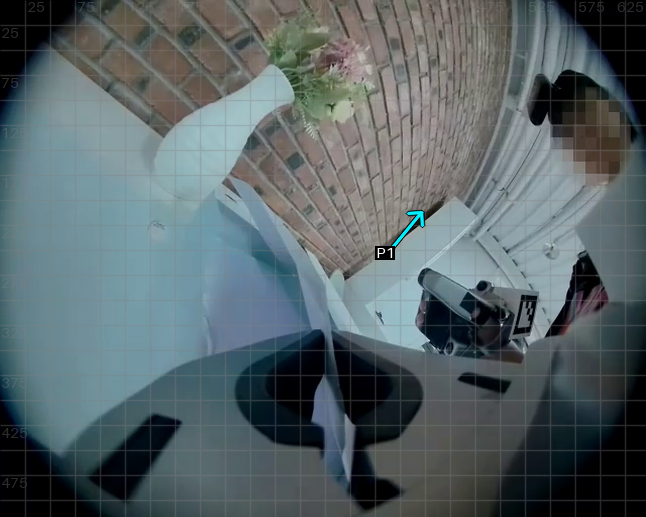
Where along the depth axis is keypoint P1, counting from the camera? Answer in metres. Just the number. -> 1.124
